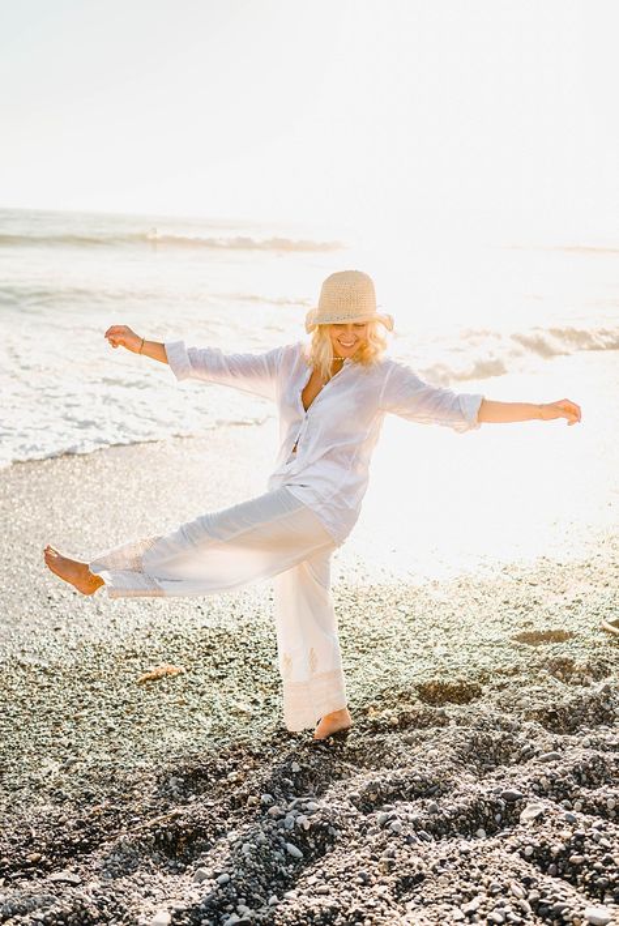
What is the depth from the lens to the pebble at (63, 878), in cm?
273.1
